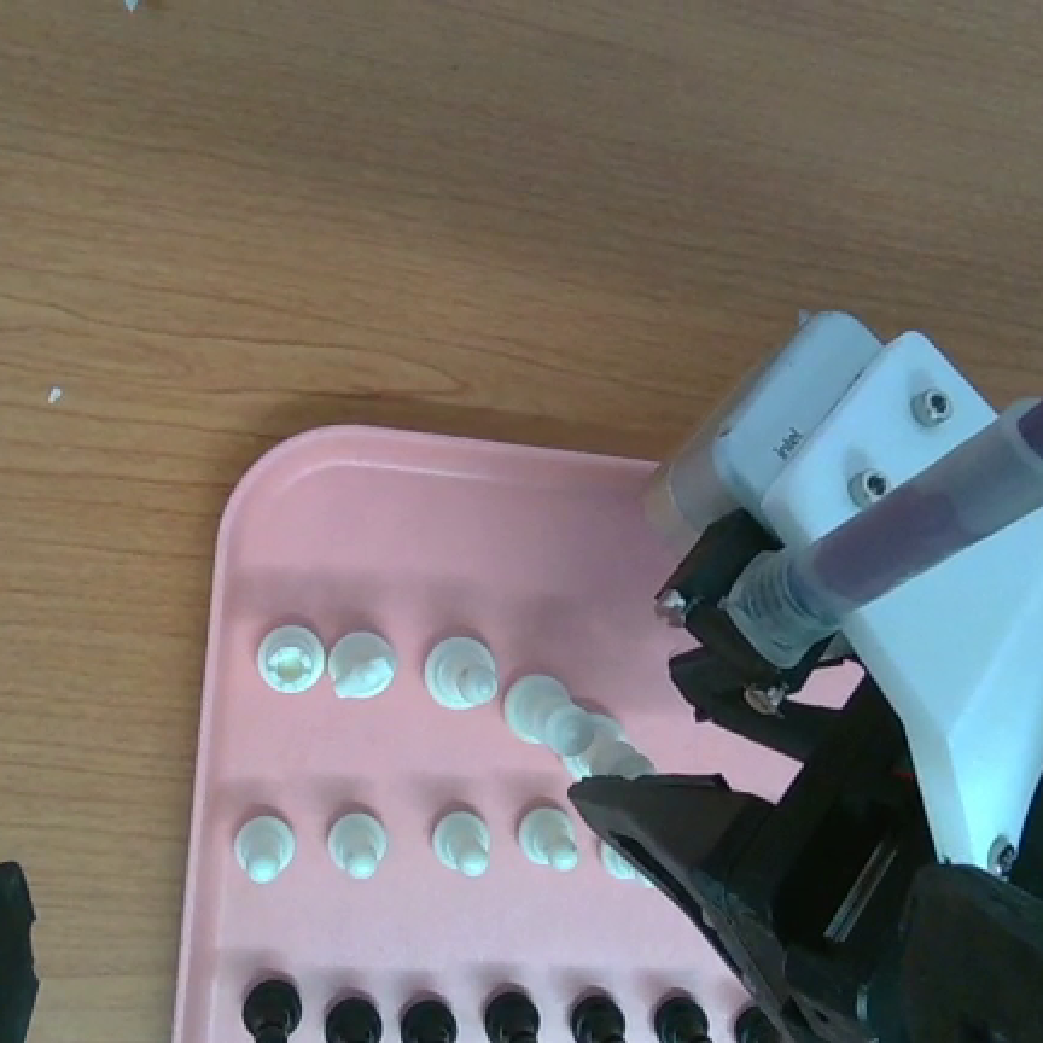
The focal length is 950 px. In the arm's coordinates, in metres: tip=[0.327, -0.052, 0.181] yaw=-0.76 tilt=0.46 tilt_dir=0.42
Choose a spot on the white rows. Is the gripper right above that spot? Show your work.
White rows: at (462, 672)
Spot straight below the gripper: (354, 702)
Error right in the image ≈ 0.028 m
Error up in the image ≈ 0.008 m
Image right, in the arm's axes = (cos(yaw), sin(yaw)) = (cos(-0.76), sin(-0.76)) = (0.725, -0.689)
Image up, in the arm's axes = (-sin(yaw), cos(yaw)) = (0.689, 0.725)
Move = error right × image right + error up × image up = 0.028 × (0.725, -0.689) + 0.008 × (0.689, 0.725) = (0.026, -0.013) m
Goal = tip + move = (0.327, -0.052) + (0.026, -0.013) = (0.353, -0.065) m
Length of the move = √(0.026² + (-0.013)²) = 0.029 m
Lined up (within 0.02 m)? 0.029 ≥ 0.02, so no
